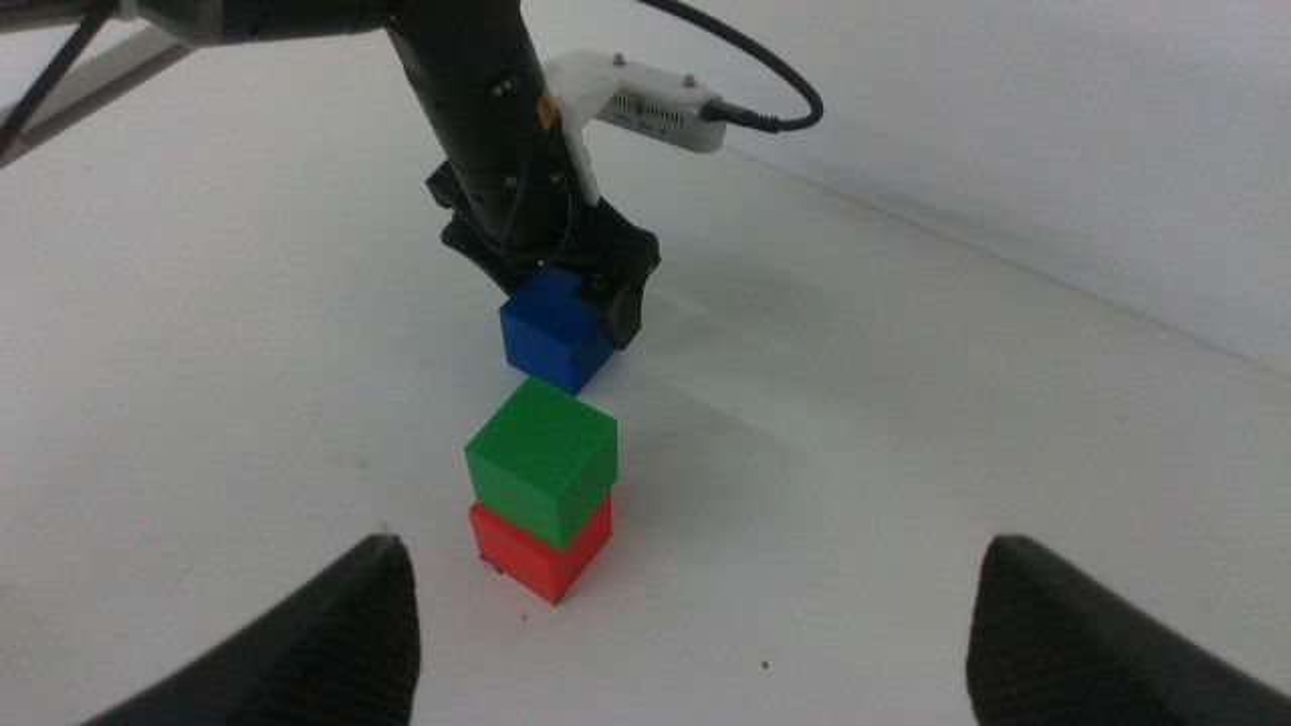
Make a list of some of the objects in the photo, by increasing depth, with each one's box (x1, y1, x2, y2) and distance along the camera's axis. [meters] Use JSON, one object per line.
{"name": "green cube", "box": [466, 377, 617, 553], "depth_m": 0.397}
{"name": "red cube", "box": [470, 494, 611, 605], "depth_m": 0.435}

